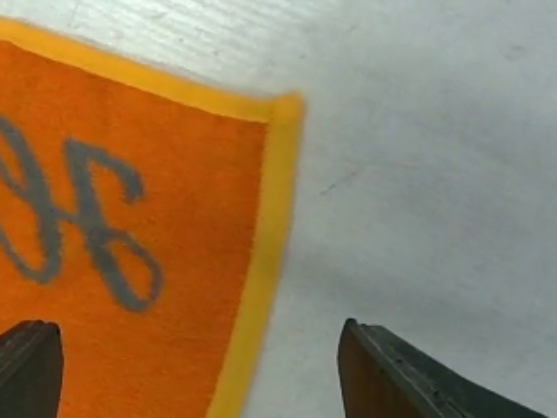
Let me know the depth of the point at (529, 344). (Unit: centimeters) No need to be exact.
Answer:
23
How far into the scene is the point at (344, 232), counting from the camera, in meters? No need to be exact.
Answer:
0.22
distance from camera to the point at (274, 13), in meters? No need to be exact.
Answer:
0.21
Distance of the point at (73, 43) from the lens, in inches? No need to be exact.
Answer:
8
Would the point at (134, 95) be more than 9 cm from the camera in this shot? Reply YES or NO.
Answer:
YES
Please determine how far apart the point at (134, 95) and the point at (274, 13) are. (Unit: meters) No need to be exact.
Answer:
0.05
